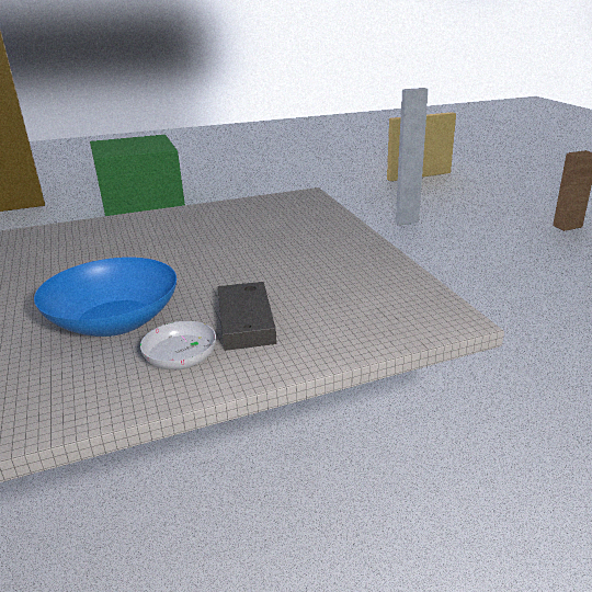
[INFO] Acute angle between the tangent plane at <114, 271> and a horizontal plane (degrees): 57
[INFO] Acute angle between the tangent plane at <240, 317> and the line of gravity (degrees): 90
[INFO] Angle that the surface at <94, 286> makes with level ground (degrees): 45
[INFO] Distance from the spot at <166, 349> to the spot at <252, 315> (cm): 12.8
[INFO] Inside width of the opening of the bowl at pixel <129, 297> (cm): 19.5
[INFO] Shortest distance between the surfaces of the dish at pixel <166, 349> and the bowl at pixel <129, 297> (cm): 2.0
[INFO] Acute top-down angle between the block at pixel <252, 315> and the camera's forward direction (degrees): 8
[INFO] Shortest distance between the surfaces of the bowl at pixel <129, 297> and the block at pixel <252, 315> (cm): 6.4
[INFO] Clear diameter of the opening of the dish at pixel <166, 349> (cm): 9.7
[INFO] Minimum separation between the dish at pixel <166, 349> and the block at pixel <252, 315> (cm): 0.9
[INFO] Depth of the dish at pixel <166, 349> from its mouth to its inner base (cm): 1.9
